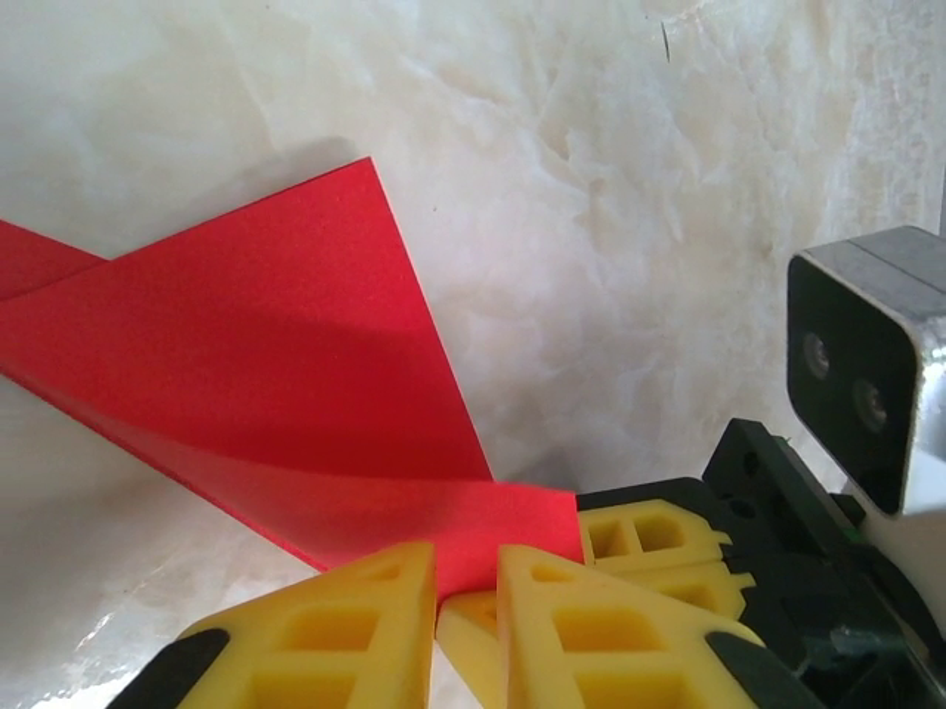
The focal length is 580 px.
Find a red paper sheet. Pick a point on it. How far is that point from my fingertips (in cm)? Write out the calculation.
Where the fingertips would meet: pixel (468, 571), depth ≈ 9.4 cm
Red paper sheet: pixel (257, 353), depth ≈ 10.7 cm
Forward = object depth - fingertip depth = 10.7 - 9.4 = 1.3 cm
Right of the fingertips ≈ -3.9 cm
Down from the fingertips ≈ -3.5 cm
Straight-line distance = √(forward² + right² + down²) = √(1.3² + (-3.9)² + (-3.5)²) = 5.4 cm
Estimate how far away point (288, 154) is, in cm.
11.2
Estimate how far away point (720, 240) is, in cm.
23.5
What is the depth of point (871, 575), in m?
0.115
